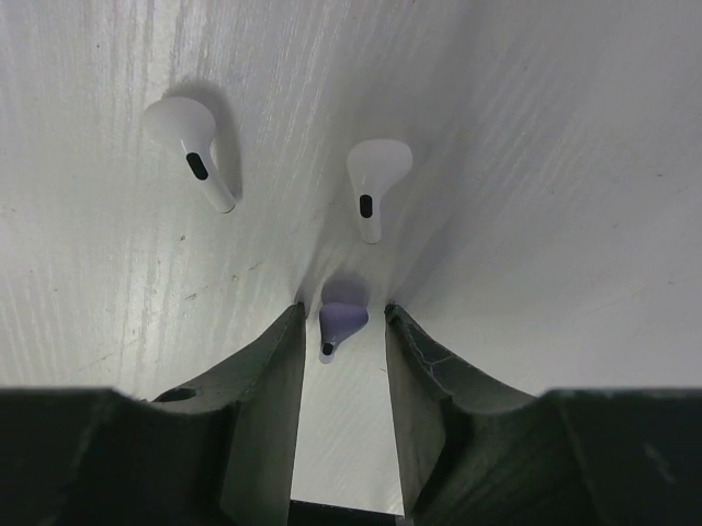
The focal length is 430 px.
Depth of the pale purple earbud seen at x=341, y=320 from the viewer?
Answer:
142 millimetres
I want to know how far point x=358, y=256 is from the camera.
Answer:
136 millimetres
Okay, point x=652, y=180 versus point x=22, y=38: which one's closer to the camera?
Answer:
Point x=22, y=38
Checking: how far is point x=376, y=490 from my camera right now?
Answer:
242 millimetres
Camera distance of point x=455, y=233?
Answer:
130 millimetres
